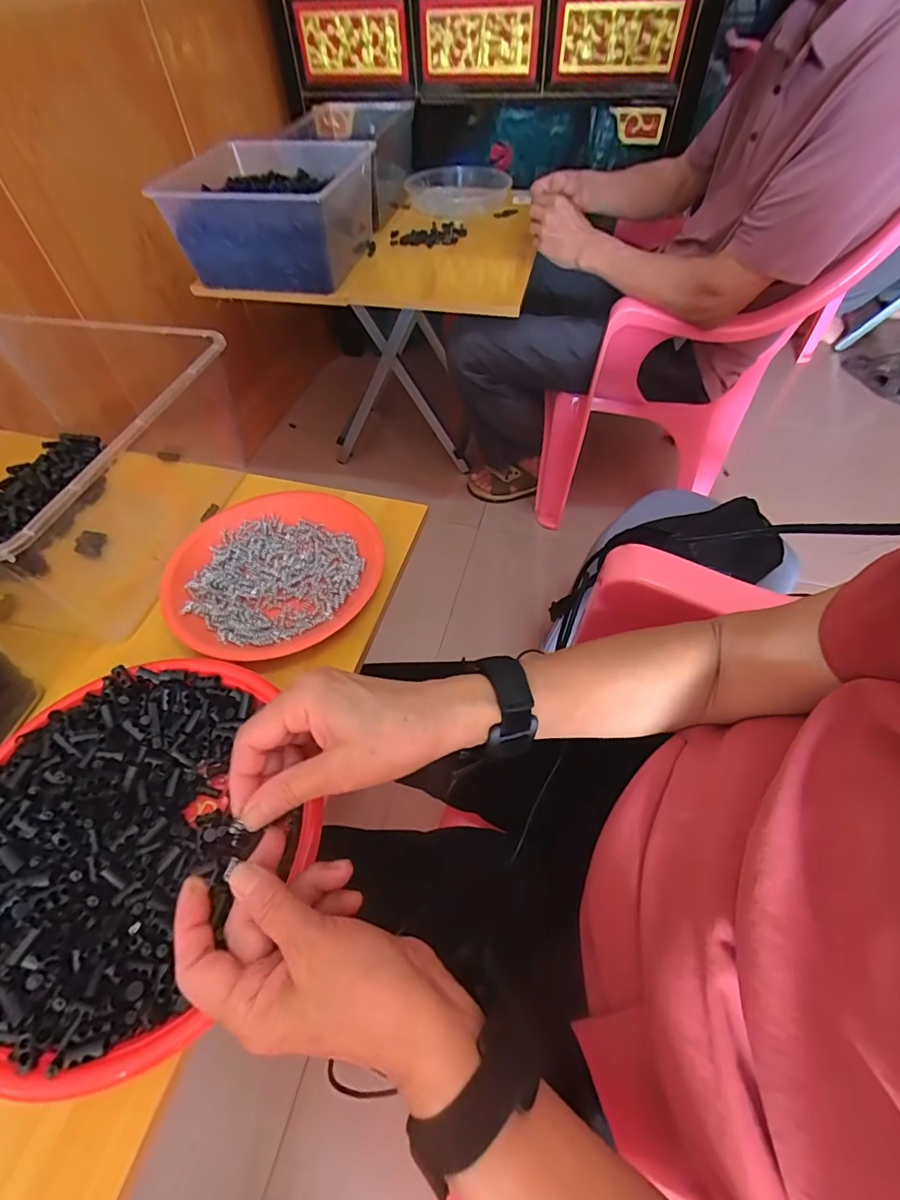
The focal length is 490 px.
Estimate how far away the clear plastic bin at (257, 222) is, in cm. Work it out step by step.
Edge pixels: (143, 195), (371, 195)
Real span ≈ 39.8 cm
Apparent span = 371 − 143 = 228 px
Distance = focal length × real span / apparent span = 490 × 39.8 / 228 = 85.5 cm
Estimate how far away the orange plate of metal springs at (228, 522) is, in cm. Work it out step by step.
Edge pixels: (162, 576), (381, 576)
Real span ≈ 20.4 cm
Apparent span = 381 − 162 = 219 px
Distance = focal length × real span / apparent span = 490 × 20.4 / 219 = 45.6 cm
